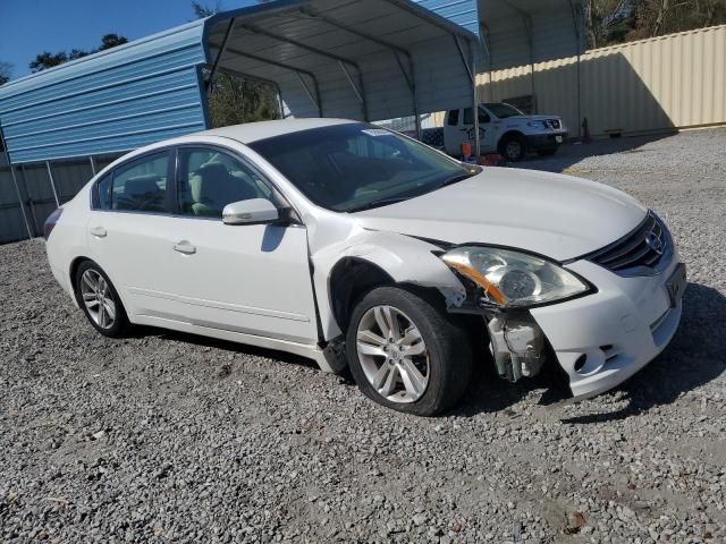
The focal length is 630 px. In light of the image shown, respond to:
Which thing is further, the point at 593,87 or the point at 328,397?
the point at 593,87

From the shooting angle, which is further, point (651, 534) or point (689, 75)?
point (689, 75)

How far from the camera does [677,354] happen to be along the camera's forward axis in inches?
143

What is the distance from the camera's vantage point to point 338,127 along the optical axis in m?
4.57

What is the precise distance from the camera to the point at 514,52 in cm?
2167

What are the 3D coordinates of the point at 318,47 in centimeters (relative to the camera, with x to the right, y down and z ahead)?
(-109, -550, 1533)

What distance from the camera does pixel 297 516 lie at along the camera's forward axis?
2730 millimetres

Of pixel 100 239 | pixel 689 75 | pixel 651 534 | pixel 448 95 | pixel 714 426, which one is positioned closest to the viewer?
pixel 651 534

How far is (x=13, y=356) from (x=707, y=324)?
542 centimetres

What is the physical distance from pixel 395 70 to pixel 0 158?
404 inches

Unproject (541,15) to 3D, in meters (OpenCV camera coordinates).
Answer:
(5.91, -8.50, 20.77)

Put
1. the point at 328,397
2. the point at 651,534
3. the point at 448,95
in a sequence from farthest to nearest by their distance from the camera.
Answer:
the point at 448,95 → the point at 328,397 → the point at 651,534

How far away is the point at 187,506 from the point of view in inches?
114

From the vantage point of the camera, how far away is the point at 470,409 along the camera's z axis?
3.41 m

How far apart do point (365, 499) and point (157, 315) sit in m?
2.59

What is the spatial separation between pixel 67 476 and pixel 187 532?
98 centimetres

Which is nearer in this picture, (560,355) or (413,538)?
(413,538)

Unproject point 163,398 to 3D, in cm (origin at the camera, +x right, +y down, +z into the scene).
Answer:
(-132, 84, 416)

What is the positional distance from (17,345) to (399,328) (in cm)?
412

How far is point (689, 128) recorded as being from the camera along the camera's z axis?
67.6ft

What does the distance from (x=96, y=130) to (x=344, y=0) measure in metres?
5.49

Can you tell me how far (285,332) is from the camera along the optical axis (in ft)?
12.6

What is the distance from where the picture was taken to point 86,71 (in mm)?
12078
